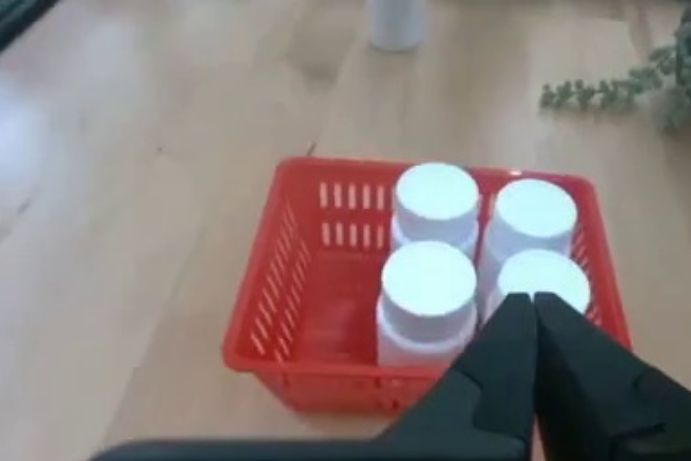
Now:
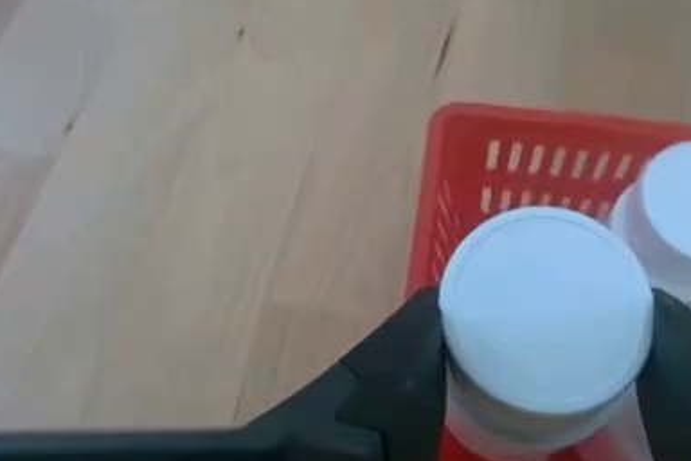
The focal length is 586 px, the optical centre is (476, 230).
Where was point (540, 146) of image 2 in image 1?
[352, 185]
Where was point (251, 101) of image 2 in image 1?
[164, 188]
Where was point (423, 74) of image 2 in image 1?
hidden
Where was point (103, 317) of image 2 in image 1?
[35, 325]
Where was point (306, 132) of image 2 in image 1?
[203, 205]
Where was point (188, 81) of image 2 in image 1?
[118, 178]
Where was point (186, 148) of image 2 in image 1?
[112, 218]
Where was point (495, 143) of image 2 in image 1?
[323, 184]
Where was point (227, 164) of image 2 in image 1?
[142, 227]
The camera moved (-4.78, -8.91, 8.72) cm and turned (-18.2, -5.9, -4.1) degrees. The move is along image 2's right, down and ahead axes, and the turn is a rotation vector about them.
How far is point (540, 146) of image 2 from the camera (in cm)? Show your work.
In image 1: (352, 185)
Lens distortion: small
Without the rotation = (352, 185) rotated by (18.2, 5.9, 4.1) degrees = (418, -19)
Shift in y = -19 - 146 = -165 px
Pixels from centre = -19 - 230 = -249 px
Depth = (focal length · move down - pixels from centre · move ahead) / shift = (586 · (-8.91) - (-249) · 8.72) / (-165) = (-5221.26 - (-2171.28)) / (-165) = -3049.98 / (-165) = 18.5 cm
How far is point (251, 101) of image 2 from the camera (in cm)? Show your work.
In image 1: (164, 188)
Lens distortion: small
Without the rotation = (164, 188) rotated by (18.2, 5.9, 4.1) degrees = (227, -25)
Shift in y = -25 - 101 = -126 px
Pixels from centre = -25 - 230 = -255 px
Depth = (focal length · move down - pixels from centre · move ahead) / shift = (586 · (-8.91) - (-255) · 8.72) / (-126) = (-5221.26 - (-2223.6)) / (-126) = -2997.66 / (-126) = 23.8 cm
